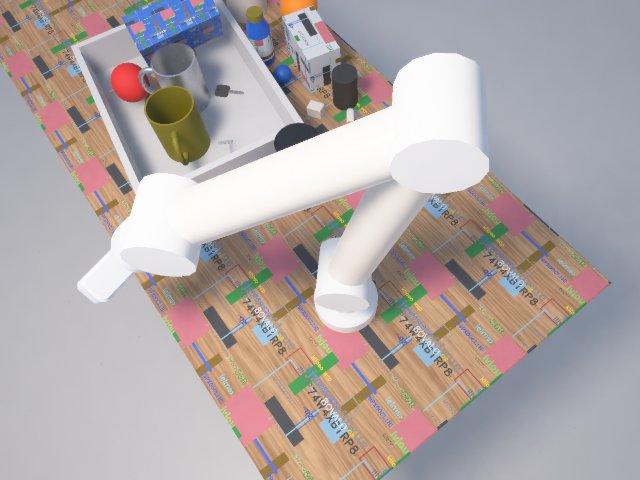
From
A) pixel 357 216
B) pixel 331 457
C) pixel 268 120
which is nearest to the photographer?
pixel 357 216

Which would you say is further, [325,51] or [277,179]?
[325,51]

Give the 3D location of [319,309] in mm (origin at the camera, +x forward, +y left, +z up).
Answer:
(786, 1, -104)

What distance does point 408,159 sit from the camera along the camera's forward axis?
0.388 metres

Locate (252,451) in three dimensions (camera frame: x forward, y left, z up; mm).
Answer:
(739, 95, -297)

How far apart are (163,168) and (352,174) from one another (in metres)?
0.623

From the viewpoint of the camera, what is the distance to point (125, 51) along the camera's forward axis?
1.058 meters

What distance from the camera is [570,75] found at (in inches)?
69.26

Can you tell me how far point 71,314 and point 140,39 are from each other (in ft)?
2.998

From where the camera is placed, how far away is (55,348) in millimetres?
1468

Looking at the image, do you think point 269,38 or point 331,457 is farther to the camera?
point 269,38

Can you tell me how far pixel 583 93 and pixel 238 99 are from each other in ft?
4.138

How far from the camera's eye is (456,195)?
89.3 cm

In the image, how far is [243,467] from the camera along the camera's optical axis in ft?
4.269

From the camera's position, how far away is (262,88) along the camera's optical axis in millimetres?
1013

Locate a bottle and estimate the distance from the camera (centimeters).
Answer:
(260, 34), 97.6 centimeters

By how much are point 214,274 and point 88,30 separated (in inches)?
25.94

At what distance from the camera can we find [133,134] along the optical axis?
3.261 feet
